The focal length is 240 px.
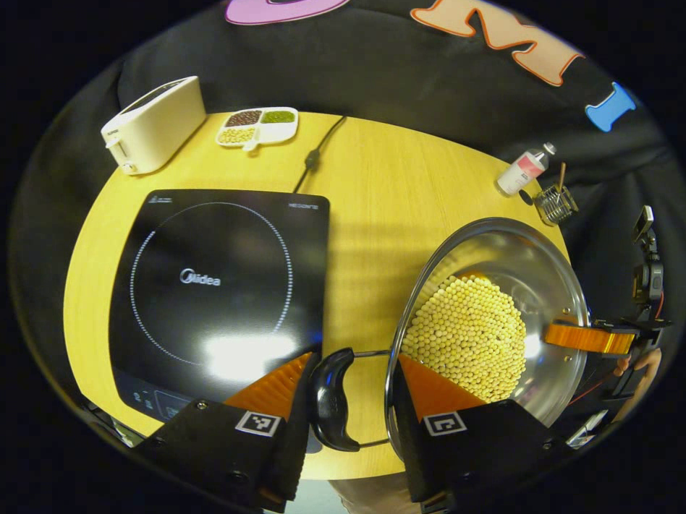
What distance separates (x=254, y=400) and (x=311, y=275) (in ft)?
0.511

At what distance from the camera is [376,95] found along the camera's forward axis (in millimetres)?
361

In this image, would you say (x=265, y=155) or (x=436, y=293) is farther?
(x=265, y=155)

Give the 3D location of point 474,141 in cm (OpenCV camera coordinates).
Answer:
(32.5, -33.4, 44.4)

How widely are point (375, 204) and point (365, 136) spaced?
197mm

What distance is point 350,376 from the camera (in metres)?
0.234

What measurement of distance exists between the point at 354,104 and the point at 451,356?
20.59 inches

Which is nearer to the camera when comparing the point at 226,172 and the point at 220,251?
the point at 220,251

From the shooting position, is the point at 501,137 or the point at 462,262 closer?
the point at 462,262

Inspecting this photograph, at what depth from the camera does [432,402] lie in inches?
3.04

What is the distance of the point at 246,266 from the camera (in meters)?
0.215

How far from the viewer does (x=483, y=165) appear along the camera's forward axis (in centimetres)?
45.5

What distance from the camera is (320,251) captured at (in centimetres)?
23.9

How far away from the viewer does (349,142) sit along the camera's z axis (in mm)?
392

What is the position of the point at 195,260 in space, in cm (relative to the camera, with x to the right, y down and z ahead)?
(-15.3, 0.4, 20.6)

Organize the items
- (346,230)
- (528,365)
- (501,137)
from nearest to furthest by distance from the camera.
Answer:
(528,365)
(346,230)
(501,137)

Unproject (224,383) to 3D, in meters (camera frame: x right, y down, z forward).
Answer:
(-0.111, 0.131, 0.163)

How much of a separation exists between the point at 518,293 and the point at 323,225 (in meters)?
0.237

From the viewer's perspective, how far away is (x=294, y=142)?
370 mm

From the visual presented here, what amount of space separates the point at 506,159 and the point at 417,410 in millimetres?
696

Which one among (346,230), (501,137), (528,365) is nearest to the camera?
(528,365)

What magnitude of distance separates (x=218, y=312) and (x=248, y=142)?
1.076ft

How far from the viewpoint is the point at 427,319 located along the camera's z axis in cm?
18.3
